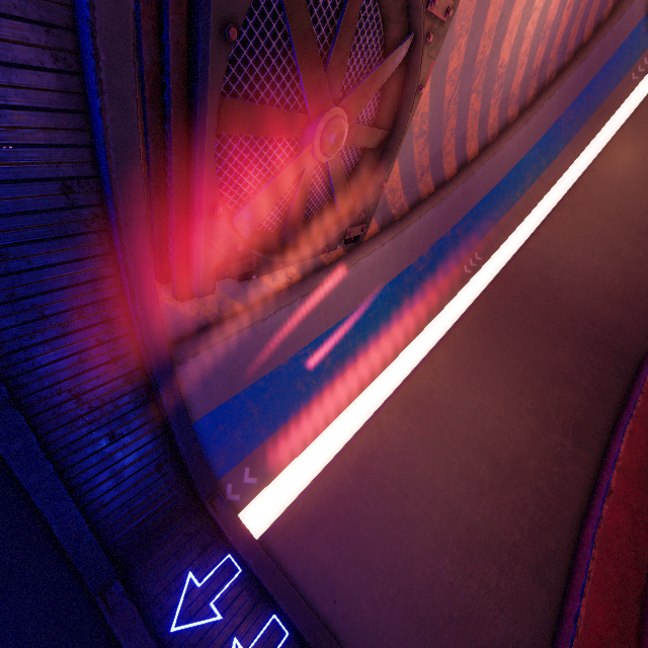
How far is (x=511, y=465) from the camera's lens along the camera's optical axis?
10.2 m

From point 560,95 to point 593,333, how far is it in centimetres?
1218

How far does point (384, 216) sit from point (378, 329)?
4.02 meters

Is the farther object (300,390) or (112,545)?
(300,390)

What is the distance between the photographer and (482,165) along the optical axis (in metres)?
14.2

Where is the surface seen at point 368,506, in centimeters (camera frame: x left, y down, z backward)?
(-118, 489, -866)

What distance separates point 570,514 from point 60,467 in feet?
41.7

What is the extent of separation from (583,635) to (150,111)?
13.0 metres

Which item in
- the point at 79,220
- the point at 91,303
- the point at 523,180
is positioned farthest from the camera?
the point at 523,180

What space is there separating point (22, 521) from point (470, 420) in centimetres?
1137

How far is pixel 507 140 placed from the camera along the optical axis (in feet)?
48.8

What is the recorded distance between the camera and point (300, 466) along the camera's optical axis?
9227 millimetres

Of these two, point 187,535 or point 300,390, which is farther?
point 300,390

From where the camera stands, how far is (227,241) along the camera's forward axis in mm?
5418

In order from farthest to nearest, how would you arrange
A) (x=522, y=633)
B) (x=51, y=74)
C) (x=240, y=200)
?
(x=522, y=633)
(x=240, y=200)
(x=51, y=74)

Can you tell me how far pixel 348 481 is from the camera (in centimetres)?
899

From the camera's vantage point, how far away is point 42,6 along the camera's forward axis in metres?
2.90

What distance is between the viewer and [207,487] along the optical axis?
7027 millimetres

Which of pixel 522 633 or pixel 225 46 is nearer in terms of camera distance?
pixel 225 46

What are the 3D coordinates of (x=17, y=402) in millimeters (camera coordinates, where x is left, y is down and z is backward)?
(4372, 1120, -4625)

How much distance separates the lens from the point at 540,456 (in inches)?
413

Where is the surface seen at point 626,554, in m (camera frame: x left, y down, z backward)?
(-7.95, 6.06, -8.52)

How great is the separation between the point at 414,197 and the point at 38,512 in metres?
13.4
